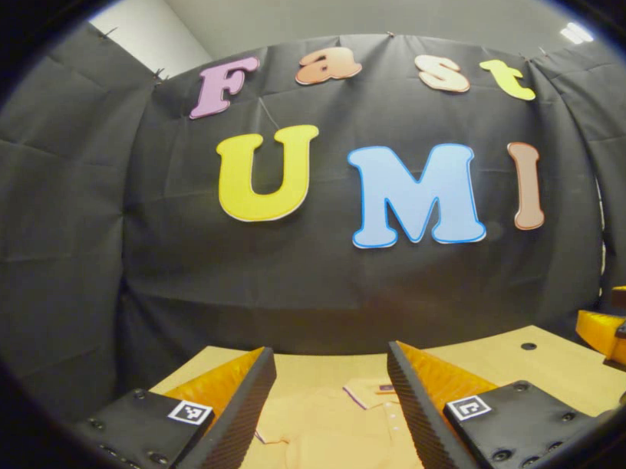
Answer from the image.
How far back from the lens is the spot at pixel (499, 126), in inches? 24.5in
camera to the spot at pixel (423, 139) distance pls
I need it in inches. 26.7in
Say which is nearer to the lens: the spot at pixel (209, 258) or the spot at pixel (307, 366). the spot at pixel (307, 366)
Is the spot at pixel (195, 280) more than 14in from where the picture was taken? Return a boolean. true
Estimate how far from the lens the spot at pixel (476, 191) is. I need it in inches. 24.6in
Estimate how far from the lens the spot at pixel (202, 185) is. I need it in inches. 30.8in
